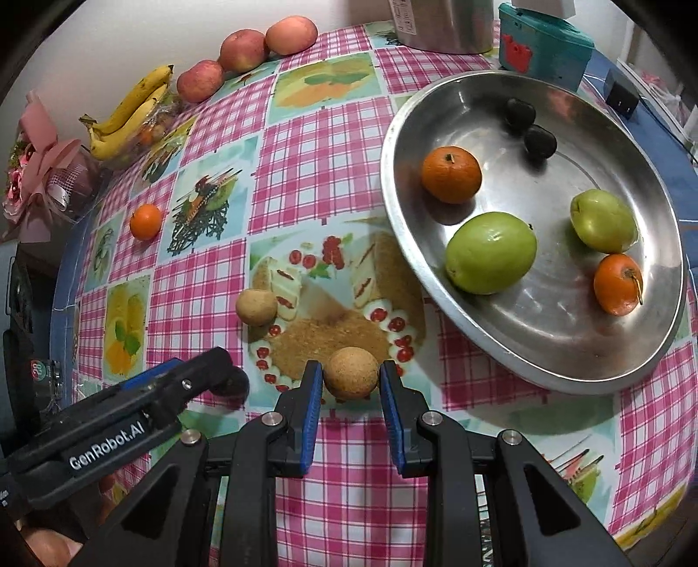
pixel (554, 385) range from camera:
88 mm
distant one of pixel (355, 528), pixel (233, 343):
pixel (233, 343)
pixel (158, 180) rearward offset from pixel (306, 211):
78 mm
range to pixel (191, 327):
186 mm
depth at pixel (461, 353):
133 mm
